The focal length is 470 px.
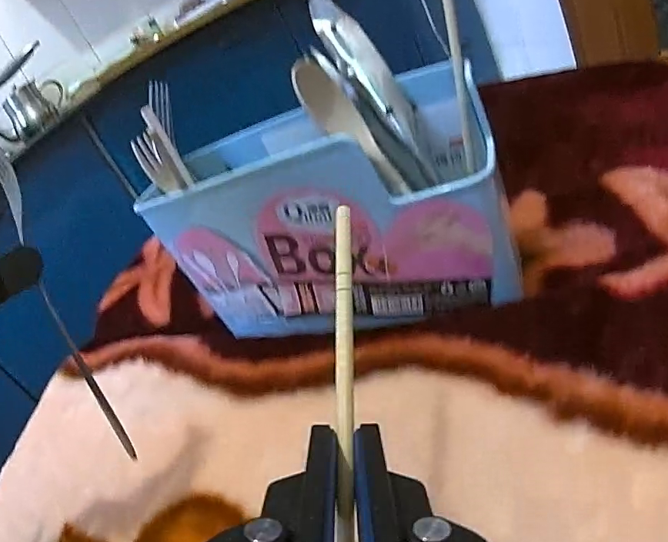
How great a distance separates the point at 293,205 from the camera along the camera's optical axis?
0.213 m

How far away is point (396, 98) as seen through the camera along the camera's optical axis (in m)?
0.225

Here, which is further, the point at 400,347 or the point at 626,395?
the point at 400,347

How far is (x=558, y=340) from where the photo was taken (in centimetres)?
18.7

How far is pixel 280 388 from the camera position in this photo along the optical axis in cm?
24.0

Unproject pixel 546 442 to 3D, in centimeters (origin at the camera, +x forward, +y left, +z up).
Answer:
(15.5, -7.9, -6.2)

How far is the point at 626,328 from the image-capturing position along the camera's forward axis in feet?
0.566

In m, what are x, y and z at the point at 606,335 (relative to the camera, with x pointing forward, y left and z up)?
(0.176, -0.116, -0.025)

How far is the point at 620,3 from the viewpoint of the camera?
0.959 metres

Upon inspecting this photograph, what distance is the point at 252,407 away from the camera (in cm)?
23.7

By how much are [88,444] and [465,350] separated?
25.4 centimetres

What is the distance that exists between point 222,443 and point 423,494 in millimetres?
164

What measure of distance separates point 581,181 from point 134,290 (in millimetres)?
390

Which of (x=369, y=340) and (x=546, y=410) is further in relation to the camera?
(x=369, y=340)

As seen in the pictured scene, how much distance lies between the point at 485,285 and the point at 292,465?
124mm

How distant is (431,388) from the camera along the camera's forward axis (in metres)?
0.199

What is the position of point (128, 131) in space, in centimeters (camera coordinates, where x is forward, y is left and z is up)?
(74.1, 35.4, 24.9)

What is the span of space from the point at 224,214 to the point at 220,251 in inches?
1.03

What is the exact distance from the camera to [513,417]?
0.170 meters

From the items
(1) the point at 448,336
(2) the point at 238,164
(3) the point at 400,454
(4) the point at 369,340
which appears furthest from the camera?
(2) the point at 238,164

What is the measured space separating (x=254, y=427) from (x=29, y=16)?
1.307 m

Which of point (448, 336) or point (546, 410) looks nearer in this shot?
point (546, 410)

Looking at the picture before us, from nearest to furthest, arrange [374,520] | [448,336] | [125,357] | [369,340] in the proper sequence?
1. [374,520]
2. [448,336]
3. [369,340]
4. [125,357]
